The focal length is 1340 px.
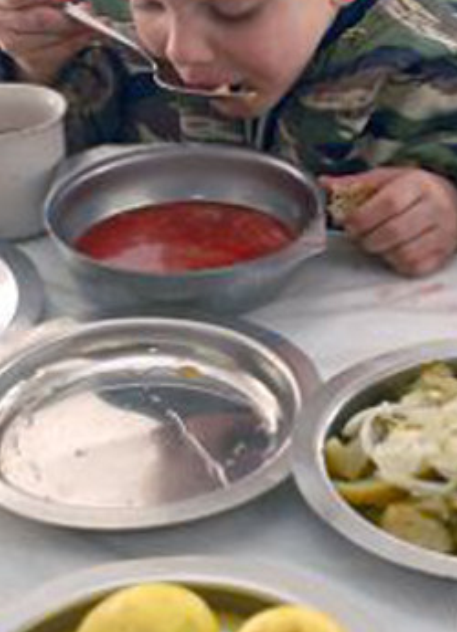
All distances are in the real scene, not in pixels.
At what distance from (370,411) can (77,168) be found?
1.25ft

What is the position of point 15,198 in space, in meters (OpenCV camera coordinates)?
(-0.17, -0.09, 1.04)

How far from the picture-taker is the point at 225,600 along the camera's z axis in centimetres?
66

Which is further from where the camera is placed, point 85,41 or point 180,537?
point 85,41

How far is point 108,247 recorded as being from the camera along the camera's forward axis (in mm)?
1006

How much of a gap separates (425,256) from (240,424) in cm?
23

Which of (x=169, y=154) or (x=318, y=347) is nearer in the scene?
(x=318, y=347)

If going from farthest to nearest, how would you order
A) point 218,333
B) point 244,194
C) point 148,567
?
point 244,194 → point 218,333 → point 148,567

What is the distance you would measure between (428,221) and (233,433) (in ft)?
0.84

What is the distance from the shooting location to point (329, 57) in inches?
43.9

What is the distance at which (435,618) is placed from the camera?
2.22 feet

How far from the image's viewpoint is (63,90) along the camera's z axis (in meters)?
1.24

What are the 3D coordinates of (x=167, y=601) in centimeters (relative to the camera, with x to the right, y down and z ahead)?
(-3, 12, 59)

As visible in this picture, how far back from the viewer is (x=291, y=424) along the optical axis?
817 millimetres

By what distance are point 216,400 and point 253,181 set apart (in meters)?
0.28

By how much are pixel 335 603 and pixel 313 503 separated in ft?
0.30

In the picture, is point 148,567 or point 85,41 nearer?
point 148,567

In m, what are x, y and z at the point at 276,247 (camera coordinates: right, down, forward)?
(0.04, -0.05, 0.99)

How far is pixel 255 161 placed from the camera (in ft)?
3.56

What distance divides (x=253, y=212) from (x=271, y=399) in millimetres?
235

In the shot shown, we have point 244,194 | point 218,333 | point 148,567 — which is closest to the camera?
point 148,567

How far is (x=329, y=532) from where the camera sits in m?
0.74

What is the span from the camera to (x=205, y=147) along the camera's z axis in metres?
1.11
